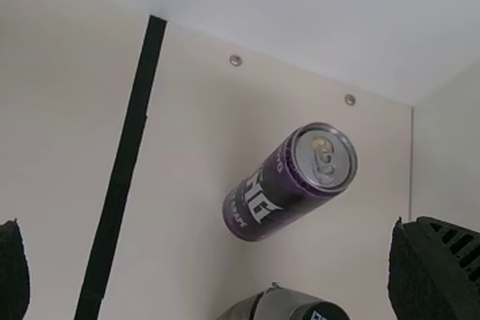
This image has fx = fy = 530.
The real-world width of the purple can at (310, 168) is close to 5.1 cm.
